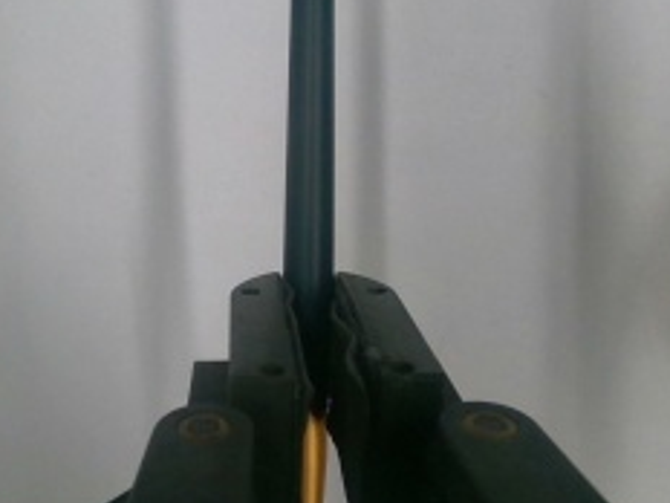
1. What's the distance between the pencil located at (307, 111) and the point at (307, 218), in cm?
1.6
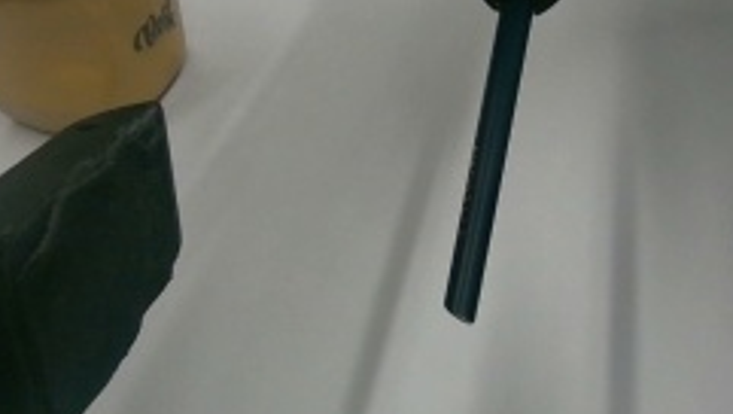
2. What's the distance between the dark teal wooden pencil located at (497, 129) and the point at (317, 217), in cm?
10.5
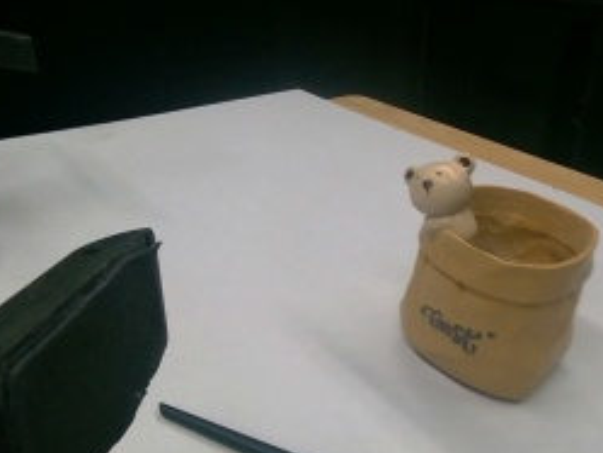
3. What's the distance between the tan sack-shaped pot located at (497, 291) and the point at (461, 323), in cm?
2.7
